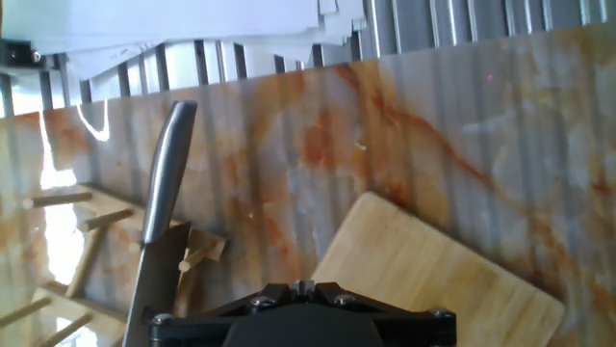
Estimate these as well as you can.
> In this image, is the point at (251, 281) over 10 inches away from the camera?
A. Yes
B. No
A. Yes
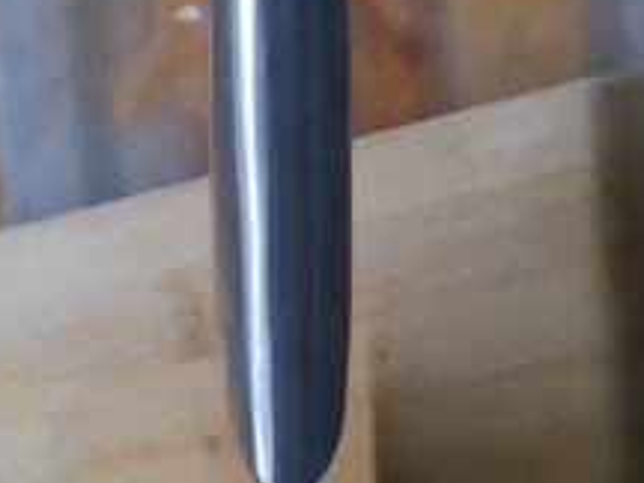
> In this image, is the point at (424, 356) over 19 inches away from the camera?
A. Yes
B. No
B. No
